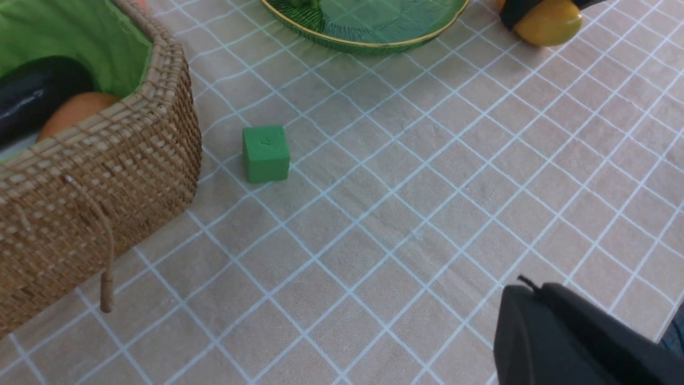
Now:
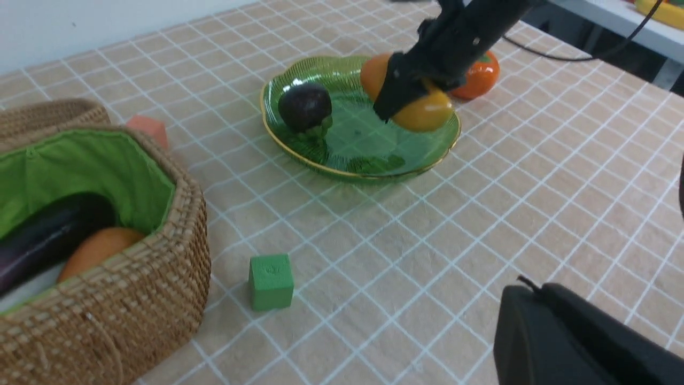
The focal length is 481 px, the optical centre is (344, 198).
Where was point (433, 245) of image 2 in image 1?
[437, 119]
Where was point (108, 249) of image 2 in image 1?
[86, 114]
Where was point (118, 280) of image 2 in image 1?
[97, 142]
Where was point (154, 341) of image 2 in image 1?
[145, 209]
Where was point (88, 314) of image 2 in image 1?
[68, 177]
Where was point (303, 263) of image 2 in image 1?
[299, 137]
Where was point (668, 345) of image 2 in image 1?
[673, 218]
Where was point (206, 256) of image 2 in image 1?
[193, 125]
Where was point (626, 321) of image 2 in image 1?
[633, 193]
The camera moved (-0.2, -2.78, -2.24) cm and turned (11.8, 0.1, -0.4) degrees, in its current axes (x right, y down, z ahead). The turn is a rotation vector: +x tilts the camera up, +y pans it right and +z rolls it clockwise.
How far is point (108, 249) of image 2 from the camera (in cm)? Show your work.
In image 1: (86, 114)
Lens distortion: small
With the camera's turn undone = (86, 114) rotated by (-11.8, -0.1, 0.4) degrees = (89, 212)
Disparity in y = 212 − 249 = -37 px
Pixels from centre = 212 − 198 = 14 px
Depth = (focal length × move down − pixels from centre × move ahead) ÷ disparity = (481 × (-2.78) − 14 × (-2.24)) ÷ (-37) = (-1337.18 − (-31.36)) ÷ (-37) = -1305.82 ÷ (-37) = 35.3 cm
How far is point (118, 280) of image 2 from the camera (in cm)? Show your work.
In image 1: (97, 142)
Lens distortion: small
With the camera's turn undone = (97, 142) rotated by (-11.8, -0.1, 0.4) degrees = (97, 240)
Disparity in y = 240 − 280 = -40 px
Pixels from centre = 240 − 198 = 42 px
Depth = (focal length × move down − pixels from centre × move ahead) ÷ disparity = (481 × (-2.78) − 42 × (-2.24)) ÷ (-40) = (-1337.18 − (-94.08)) ÷ (-40) = -1243.1 ÷ (-40) = 31.1 cm
